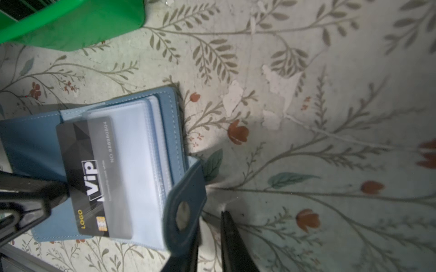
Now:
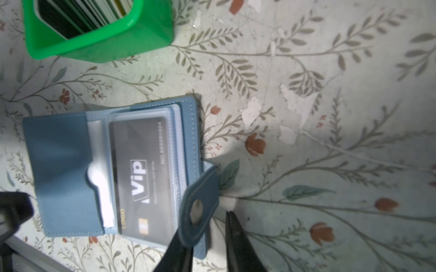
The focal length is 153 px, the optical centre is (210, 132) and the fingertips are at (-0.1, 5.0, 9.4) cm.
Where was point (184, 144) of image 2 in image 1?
[165, 139]
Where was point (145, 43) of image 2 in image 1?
[115, 26]
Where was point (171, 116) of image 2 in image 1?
[148, 109]
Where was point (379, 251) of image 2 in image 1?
[364, 234]
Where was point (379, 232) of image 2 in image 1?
[365, 215]
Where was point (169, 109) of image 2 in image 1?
[145, 101]
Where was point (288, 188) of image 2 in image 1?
[273, 176]
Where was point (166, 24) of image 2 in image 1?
[136, 2]
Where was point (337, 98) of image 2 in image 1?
[322, 78]
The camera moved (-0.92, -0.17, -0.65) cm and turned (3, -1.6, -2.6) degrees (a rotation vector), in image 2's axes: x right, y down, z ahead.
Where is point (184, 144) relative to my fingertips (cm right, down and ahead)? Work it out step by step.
Match in image 1: (165, 139)
Lens distortion: small
Without the rotation = (165, 139) rotated by (-3, 1.6, 2.6) degrees = (169, 145)
Parallax in x = 169 - 184 = -15 px
Pixels from centre = 169 - 210 = -41 px
Depth = (focal length * move right - pixels from centre * move ahead) / parallax = (153 * (-0.92) - (-41) * (-0.65)) / (-15) = (-140.76 - 26.65) / (-15) = -167.41 / (-15) = 11.2 cm
Right of the camera = (x - centre x) * depth / focal length = (184 - 210) * 11.2 / 153 = -1.9 cm
Down from the camera = (y - centre y) * depth / focal length = (144 - 132) * 11.2 / 153 = 0.9 cm
From the fingertips = (right, down, depth) - fingertips = (-1.9, 0.9, 11.2) - (-0.1, 5.0, 9.4) = (-1.8, -4.1, 1.8) cm
Between the fingers? no
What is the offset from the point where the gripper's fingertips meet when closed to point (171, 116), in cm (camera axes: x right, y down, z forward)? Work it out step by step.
Match in image 1: (148, 109)
Lens distortion: small
Without the rotation = (148, 109) rotated by (-3, 1.6, 2.6) degrees = (154, 115)
Parallax in x = 154 - 171 = -17 px
Pixels from centre = 154 - 210 = -56 px
Depth = (focal length * move right - pixels from centre * move ahead) / parallax = (153 * (-0.92) - (-56) * (-0.65)) / (-17) = (-140.76 - 36.4) / (-17) = -177.16 / (-17) = 10.4 cm
Right of the camera = (x - centre x) * depth / focal length = (171 - 210) * 10.4 / 153 = -2.7 cm
Down from the camera = (y - centre y) * depth / focal length = (116 - 132) * 10.4 / 153 = -1.1 cm
From the fingertips = (right, down, depth) - fingertips = (-2.7, -1.1, 10.4) - (-0.1, 5.0, 9.4) = (-2.6, -6.1, 1.0) cm
Between the fingers? no
